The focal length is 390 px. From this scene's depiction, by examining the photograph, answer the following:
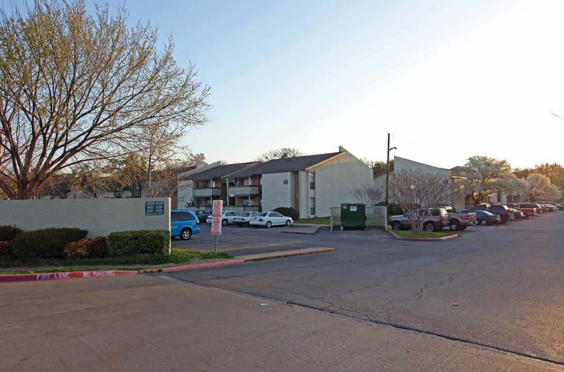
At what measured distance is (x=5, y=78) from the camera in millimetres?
12203

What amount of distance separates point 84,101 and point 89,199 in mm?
3466

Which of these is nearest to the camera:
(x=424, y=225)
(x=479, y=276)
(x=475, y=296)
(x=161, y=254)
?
(x=475, y=296)

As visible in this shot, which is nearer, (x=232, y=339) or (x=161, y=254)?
(x=232, y=339)

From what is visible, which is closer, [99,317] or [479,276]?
[99,317]

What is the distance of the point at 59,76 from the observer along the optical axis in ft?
43.4

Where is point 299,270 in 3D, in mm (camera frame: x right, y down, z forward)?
(547, 2593, 12086)

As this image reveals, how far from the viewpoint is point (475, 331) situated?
596 centimetres

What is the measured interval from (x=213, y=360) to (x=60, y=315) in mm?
3759

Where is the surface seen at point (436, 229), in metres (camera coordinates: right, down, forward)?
(10.93, 3.09, 27.91)

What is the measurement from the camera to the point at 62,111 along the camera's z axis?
1295cm

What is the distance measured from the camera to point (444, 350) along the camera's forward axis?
521 centimetres

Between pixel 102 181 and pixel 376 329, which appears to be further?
pixel 102 181

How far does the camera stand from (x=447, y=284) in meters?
9.55

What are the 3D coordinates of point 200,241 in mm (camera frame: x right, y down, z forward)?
(-4520, 3065, 21734)

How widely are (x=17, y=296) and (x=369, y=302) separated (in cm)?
741

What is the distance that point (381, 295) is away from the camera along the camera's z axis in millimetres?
8414

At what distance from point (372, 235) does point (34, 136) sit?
62.4 ft

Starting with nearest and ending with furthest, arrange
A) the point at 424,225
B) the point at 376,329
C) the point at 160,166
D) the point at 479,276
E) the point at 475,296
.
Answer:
1. the point at 376,329
2. the point at 475,296
3. the point at 479,276
4. the point at 160,166
5. the point at 424,225

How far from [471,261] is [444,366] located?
10067mm

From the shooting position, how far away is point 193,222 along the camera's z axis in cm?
2316

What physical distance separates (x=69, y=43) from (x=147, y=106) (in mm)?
3173

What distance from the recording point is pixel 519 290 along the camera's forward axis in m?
8.81
